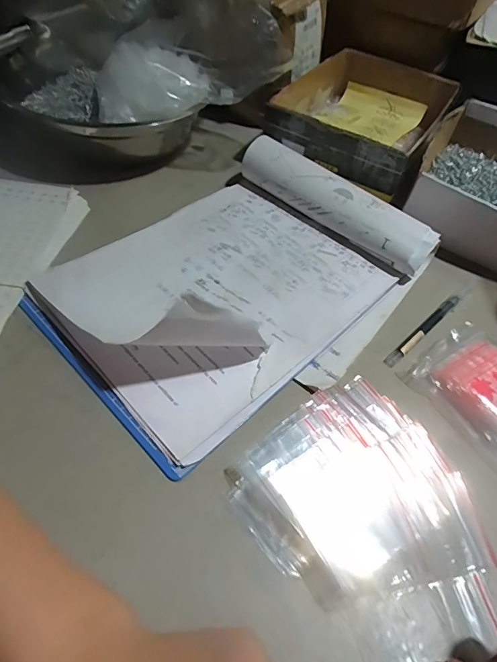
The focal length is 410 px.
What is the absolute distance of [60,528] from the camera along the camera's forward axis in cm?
25.7

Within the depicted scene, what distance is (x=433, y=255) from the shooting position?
16.81 inches

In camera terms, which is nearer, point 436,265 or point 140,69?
point 436,265

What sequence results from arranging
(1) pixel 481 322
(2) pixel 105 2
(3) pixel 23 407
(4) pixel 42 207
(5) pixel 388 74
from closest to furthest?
1. (3) pixel 23 407
2. (1) pixel 481 322
3. (4) pixel 42 207
4. (5) pixel 388 74
5. (2) pixel 105 2

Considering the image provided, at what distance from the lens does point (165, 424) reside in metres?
0.30

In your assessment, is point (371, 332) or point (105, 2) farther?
point (105, 2)

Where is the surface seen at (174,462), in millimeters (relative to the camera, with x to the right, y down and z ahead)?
(-50, 90, 280)

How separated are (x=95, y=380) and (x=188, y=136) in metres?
0.38

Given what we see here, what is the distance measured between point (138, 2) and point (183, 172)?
357 millimetres

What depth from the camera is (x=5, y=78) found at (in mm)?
616

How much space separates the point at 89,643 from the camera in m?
0.18

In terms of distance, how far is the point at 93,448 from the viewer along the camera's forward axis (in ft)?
0.94

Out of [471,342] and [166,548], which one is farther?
[471,342]

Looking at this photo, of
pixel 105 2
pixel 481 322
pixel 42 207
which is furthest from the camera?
pixel 105 2

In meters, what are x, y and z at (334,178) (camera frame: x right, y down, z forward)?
(0.090, -0.159, 0.432)

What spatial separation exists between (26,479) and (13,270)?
0.20 metres

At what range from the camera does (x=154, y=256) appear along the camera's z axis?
396 mm

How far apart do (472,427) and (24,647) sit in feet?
1.01

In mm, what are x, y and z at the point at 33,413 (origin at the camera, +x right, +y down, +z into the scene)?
(-155, 60, 297)

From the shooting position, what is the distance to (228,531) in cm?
26.2

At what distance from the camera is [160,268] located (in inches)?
14.99

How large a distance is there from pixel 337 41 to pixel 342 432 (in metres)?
0.65

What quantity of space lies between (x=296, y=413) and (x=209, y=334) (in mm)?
89
